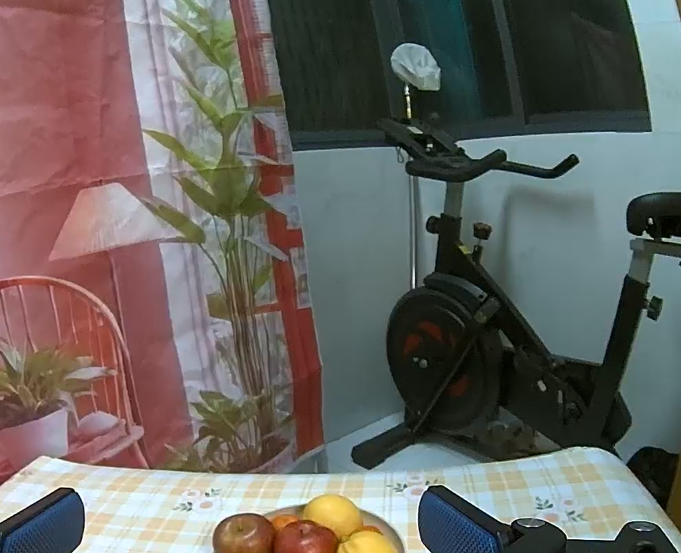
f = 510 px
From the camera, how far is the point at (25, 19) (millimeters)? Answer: 711 millimeters
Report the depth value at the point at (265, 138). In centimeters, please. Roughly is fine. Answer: 114 centimeters
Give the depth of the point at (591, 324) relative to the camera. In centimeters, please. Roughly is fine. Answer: 141 centimeters
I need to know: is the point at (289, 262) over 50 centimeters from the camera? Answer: Yes
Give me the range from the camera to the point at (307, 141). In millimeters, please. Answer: 1701 millimeters
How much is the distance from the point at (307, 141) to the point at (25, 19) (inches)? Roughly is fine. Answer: 42 inches
